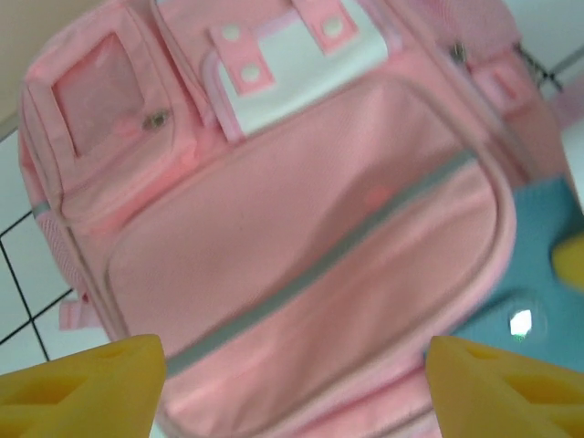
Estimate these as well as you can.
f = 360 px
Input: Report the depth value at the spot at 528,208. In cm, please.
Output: 15.5 cm.
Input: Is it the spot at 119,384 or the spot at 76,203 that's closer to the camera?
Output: The spot at 119,384.
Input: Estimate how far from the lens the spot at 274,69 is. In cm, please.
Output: 22.2 cm.
